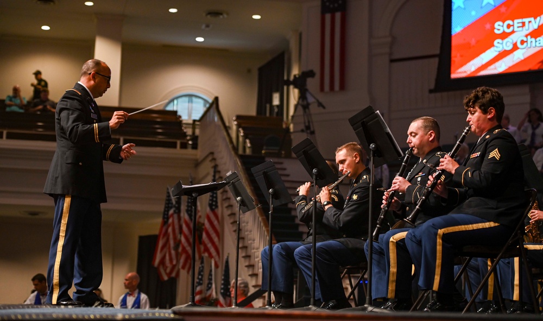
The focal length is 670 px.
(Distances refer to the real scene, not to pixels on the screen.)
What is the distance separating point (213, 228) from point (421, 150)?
21.9ft

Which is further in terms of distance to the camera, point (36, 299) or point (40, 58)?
point (40, 58)

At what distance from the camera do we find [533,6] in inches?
445

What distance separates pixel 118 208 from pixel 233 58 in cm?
743

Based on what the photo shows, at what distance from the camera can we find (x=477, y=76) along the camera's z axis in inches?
469

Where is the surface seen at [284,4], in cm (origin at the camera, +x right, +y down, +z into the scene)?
(30, -353, 1505)

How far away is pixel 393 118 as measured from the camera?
13.5 m

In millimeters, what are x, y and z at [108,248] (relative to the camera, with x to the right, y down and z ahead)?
(-4205, 2274, 17234)

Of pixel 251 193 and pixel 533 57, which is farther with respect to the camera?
pixel 533 57

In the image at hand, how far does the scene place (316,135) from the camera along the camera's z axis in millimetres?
13883

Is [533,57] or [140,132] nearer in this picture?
[533,57]

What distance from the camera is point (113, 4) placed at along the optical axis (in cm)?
1550

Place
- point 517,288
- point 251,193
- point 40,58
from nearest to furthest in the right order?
point 517,288 < point 251,193 < point 40,58

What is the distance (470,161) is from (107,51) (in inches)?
522

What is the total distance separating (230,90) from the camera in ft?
63.3

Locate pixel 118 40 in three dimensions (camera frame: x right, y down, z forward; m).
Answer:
(-3.71, -2.91, 16.17)

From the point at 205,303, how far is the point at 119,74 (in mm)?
7542

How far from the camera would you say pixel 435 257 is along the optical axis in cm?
368

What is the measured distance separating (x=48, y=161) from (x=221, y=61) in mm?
7561

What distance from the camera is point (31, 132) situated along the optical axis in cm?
1320

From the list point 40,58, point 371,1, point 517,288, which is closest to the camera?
point 517,288

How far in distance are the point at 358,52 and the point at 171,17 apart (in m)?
5.06

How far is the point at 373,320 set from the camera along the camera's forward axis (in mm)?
2688
